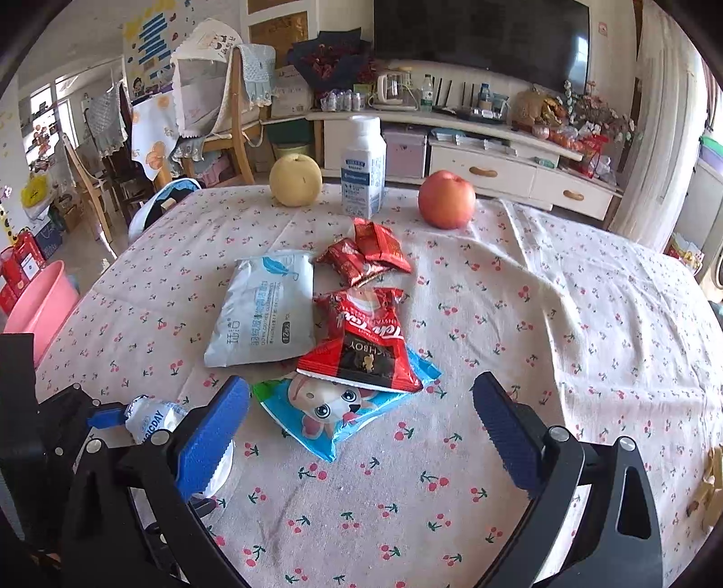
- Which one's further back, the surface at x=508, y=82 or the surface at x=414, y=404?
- The surface at x=508, y=82.
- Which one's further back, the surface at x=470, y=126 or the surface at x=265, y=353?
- The surface at x=470, y=126.
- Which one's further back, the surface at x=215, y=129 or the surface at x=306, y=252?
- The surface at x=215, y=129.
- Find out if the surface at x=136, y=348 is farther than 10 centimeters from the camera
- Yes.
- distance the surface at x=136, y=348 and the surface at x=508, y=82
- About 182.2 centimeters.
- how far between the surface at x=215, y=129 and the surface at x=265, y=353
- About 144.8 centimeters.
